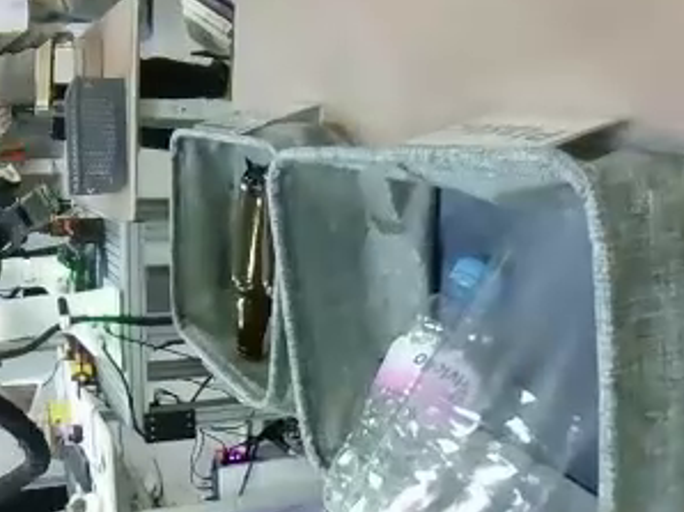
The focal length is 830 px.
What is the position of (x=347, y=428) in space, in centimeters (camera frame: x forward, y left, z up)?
(55.9, -0.4, -11.8)

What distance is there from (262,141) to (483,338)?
0.26 m

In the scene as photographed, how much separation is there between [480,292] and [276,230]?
0.441 feet

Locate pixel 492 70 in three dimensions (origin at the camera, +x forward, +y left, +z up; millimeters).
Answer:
(504, -93, 117)

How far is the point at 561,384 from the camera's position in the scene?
1.448 feet

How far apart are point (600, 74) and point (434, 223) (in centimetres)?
16.8

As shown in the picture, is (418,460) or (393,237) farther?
(393,237)

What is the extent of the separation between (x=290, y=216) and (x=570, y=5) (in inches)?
8.60

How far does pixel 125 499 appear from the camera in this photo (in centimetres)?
231.4

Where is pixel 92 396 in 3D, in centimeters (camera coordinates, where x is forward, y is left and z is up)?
(252.3, 79.3, -43.4)

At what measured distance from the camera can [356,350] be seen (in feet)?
1.87

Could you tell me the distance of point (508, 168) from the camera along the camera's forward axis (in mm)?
325

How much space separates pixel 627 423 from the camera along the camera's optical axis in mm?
291

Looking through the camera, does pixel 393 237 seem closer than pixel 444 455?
No

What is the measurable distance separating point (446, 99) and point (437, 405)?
23.0 centimetres

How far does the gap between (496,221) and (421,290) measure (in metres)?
0.09

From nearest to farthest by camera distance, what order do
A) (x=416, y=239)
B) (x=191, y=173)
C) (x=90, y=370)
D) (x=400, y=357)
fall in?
(x=400, y=357), (x=416, y=239), (x=191, y=173), (x=90, y=370)

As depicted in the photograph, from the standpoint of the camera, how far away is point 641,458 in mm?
297

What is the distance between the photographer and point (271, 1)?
0.83 m

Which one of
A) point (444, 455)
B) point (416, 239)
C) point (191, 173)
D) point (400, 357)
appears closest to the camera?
point (444, 455)

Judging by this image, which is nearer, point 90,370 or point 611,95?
point 611,95

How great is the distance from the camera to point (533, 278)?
46.5cm

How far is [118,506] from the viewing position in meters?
2.29
